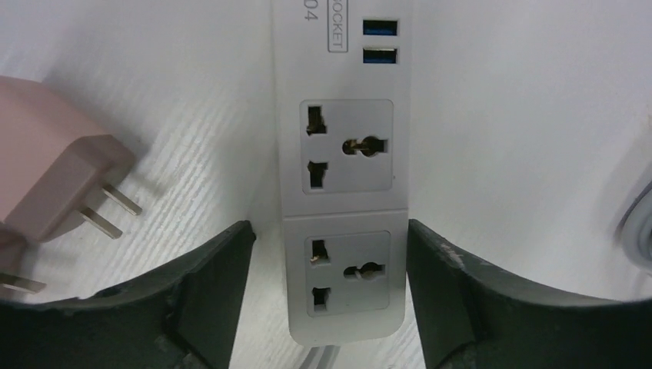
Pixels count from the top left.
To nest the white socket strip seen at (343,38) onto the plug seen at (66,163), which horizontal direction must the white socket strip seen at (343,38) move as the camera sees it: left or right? left
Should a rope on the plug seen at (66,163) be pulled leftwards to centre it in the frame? no
